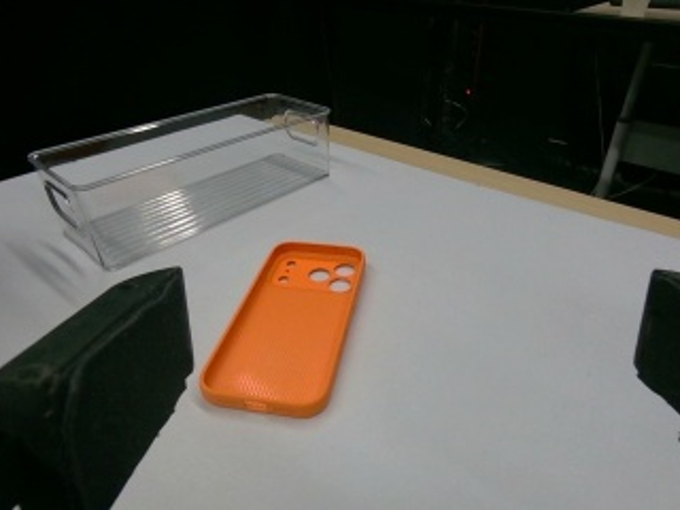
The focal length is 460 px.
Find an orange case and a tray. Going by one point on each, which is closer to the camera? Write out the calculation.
Orange case: at (270, 370), depth: about 27.8 cm
Tray: at (145, 183), depth: about 36.0 cm
Depths: 27.8 < 36.0
Closer to the camera: orange case
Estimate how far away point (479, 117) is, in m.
2.036
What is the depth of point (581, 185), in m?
1.873
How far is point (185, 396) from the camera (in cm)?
26.3
